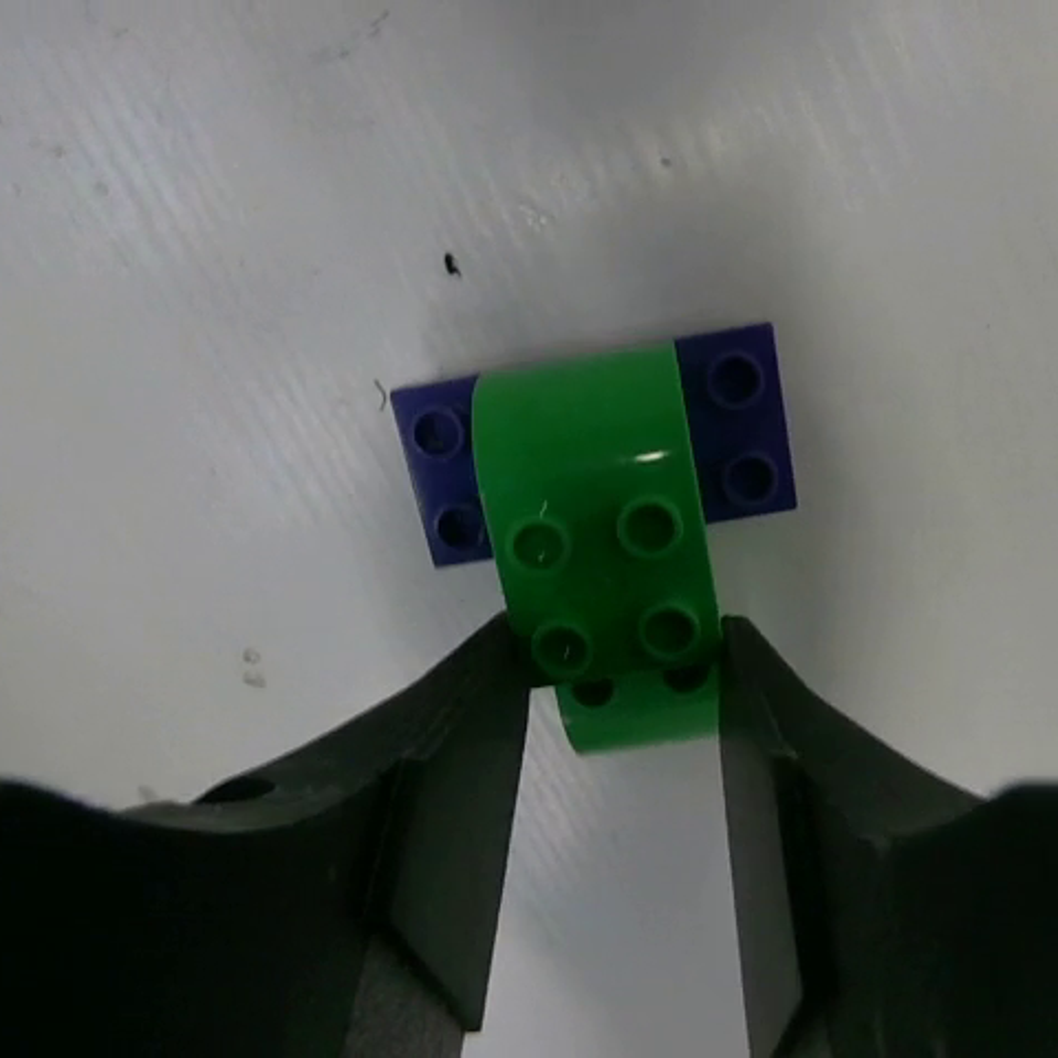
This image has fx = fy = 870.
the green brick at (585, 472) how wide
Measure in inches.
1.2 inches
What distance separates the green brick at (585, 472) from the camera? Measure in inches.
4.8 inches
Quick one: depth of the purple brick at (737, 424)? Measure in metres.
0.140 metres
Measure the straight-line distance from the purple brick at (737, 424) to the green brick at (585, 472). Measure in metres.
0.030 metres
